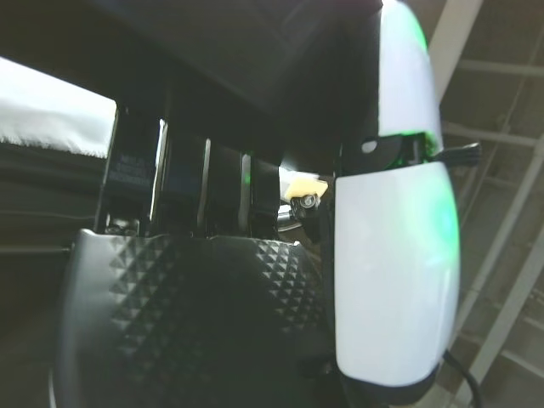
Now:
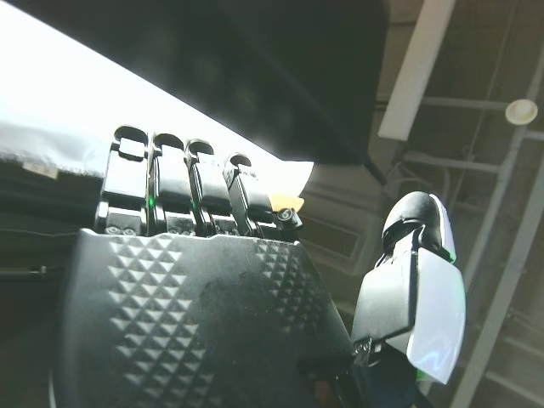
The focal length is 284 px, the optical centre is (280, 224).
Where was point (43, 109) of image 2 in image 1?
[64, 92]
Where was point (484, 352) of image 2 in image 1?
[501, 331]
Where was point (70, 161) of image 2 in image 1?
[93, 145]
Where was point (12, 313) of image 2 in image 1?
[46, 288]
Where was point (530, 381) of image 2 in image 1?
out of view
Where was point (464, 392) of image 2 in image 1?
[478, 368]
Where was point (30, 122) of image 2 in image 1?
[51, 107]
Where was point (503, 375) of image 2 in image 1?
[520, 354]
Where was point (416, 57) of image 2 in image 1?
[454, 16]
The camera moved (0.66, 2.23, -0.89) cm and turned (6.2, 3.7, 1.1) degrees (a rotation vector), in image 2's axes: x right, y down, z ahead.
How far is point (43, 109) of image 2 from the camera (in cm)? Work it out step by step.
Same point in image 1: (64, 92)
Lens distortion: too large to triangulate
Depth: about 31.5 cm
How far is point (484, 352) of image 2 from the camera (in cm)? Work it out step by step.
Same point in image 1: (501, 331)
Lens distortion: too large to triangulate
Depth: about 185.8 cm
